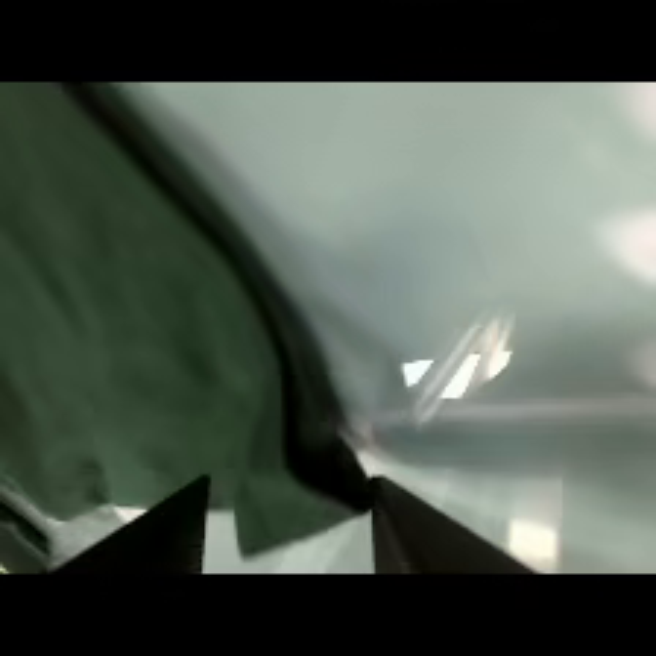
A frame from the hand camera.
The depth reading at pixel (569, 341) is thirteen centimetres.
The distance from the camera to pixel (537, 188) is eleven centimetres.
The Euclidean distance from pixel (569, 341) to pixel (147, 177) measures ten centimetres.
